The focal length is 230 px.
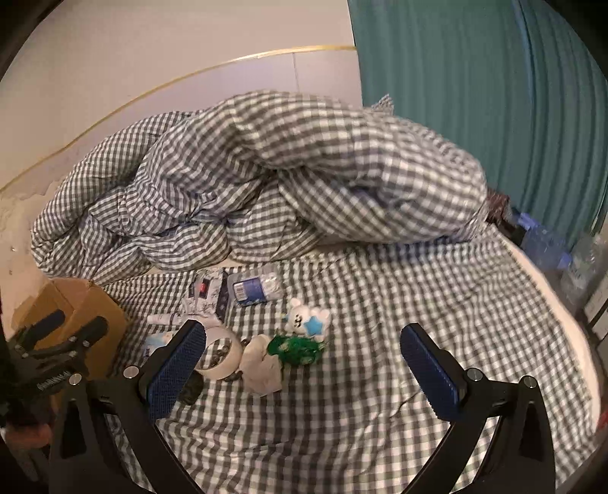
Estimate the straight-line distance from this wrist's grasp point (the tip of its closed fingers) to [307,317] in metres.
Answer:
0.203

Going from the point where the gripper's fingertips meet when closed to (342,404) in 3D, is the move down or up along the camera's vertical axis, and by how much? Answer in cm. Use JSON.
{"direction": "down", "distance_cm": 14.9}

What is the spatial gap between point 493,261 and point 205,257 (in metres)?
0.616

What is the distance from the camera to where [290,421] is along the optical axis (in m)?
0.241

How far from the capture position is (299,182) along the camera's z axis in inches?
14.68

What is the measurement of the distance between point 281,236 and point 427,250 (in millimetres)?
278

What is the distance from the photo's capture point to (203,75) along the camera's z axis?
35.04 inches

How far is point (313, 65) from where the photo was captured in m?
0.925

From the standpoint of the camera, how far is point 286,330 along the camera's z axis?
35.4 centimetres

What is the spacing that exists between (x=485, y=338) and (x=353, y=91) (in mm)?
1260

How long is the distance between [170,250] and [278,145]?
36.8cm

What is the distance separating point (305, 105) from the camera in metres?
0.269

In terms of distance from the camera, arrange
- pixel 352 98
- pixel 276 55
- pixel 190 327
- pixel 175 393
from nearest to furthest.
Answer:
pixel 175 393 < pixel 190 327 < pixel 276 55 < pixel 352 98

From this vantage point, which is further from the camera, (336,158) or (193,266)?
(193,266)

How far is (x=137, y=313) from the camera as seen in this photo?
41.6 cm

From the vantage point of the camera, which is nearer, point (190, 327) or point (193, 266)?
point (190, 327)

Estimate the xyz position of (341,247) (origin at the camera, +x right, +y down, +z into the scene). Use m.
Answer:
(0.076, -0.016, 0.474)

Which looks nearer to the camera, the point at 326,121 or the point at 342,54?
the point at 326,121

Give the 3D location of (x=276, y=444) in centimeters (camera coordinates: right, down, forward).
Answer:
(-3.3, 22.7, 21.4)

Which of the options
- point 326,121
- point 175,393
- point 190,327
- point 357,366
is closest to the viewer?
point 175,393

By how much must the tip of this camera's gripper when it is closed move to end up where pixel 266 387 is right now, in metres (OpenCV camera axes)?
(-0.050, 0.137, 0.141)

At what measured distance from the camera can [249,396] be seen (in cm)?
27.2

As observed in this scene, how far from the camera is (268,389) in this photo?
0.882ft

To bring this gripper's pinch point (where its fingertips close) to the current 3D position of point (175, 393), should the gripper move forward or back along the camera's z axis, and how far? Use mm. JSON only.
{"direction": "back", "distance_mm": 59}

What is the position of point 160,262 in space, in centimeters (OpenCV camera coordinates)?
(-34.9, 1.9, 49.4)

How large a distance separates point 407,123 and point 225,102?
0.956 feet

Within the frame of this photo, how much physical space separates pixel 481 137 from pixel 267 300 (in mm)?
1838
